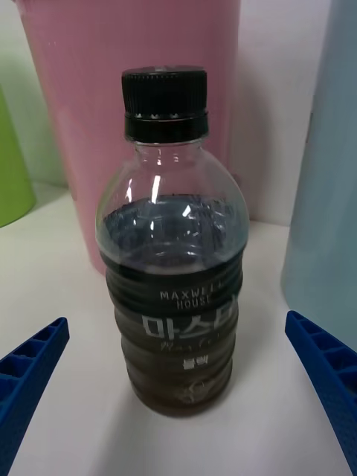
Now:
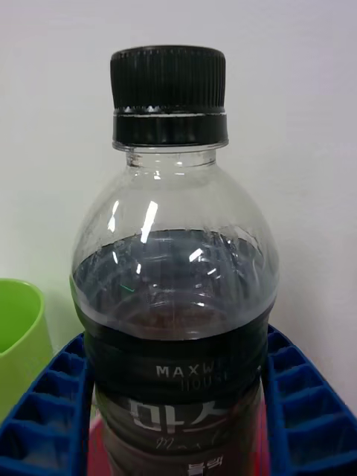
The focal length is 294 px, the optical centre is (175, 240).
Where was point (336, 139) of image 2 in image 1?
out of view
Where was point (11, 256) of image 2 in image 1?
out of view
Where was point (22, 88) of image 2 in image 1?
out of view
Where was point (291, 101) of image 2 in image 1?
out of view
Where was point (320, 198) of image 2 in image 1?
out of view
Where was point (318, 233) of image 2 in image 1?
out of view
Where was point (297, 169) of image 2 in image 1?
out of view
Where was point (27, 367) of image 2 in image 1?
out of view
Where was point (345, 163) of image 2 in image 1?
out of view
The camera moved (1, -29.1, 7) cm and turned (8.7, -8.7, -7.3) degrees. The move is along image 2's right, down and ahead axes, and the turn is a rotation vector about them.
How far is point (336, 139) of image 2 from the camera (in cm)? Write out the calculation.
In image 1: out of view, so can't triangulate
Depth by eye ≈ 23.9 cm
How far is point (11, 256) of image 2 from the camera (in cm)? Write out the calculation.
In image 1: out of view, so can't triangulate
Depth by eye ≈ 40.9 cm
